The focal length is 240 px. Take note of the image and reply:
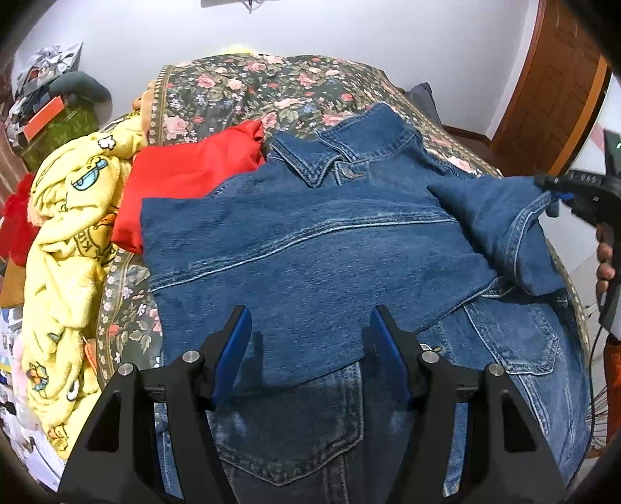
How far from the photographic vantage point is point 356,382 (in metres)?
0.129

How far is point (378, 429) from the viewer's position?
103 mm

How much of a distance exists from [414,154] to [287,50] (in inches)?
48.63

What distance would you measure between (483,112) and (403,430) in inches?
90.04

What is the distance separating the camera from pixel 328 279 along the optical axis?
0.554 ft

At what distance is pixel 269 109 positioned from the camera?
1.425 feet

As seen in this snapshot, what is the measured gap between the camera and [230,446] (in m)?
0.110

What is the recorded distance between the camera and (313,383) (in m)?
0.133

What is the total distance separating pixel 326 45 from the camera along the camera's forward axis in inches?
38.21

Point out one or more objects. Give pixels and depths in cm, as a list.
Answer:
- bed [240,88]: 44.3 cm
- denim jacket [310,248]: 18.7 cm

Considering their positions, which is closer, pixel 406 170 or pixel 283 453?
pixel 283 453

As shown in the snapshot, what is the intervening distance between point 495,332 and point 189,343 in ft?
0.819

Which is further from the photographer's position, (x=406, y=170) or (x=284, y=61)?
(x=284, y=61)

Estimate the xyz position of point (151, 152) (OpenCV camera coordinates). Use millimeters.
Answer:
(-268, -164, 312)

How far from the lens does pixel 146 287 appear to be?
241mm

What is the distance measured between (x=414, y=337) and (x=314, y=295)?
0.288 feet

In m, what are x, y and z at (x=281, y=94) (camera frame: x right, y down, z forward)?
(-0.070, -0.371, 0.476)
